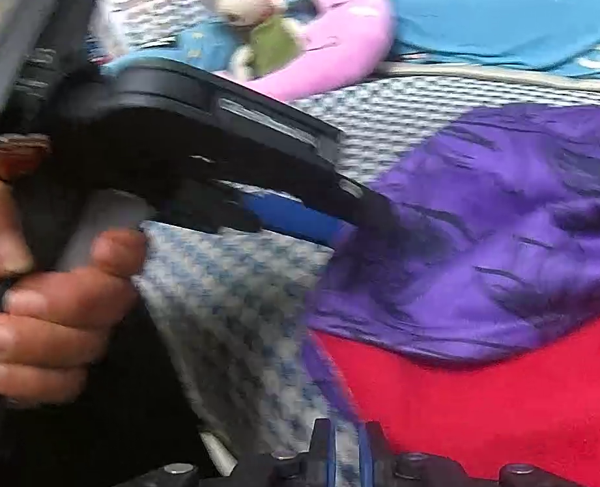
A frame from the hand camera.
Question: Can you measure point (x=101, y=324) to point (x=497, y=12)?
a. 65.0cm b. 98.6cm c. 149.3cm
Answer: a. 65.0cm

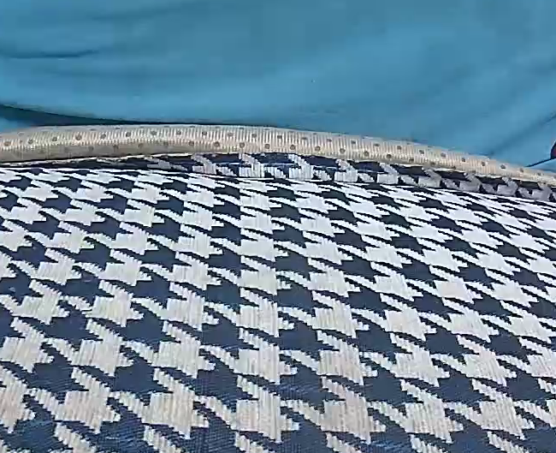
Question: Can you measure point (x=296, y=390) to point (x=483, y=440)?
a. 5.7cm b. 3.7cm
Answer: a. 5.7cm

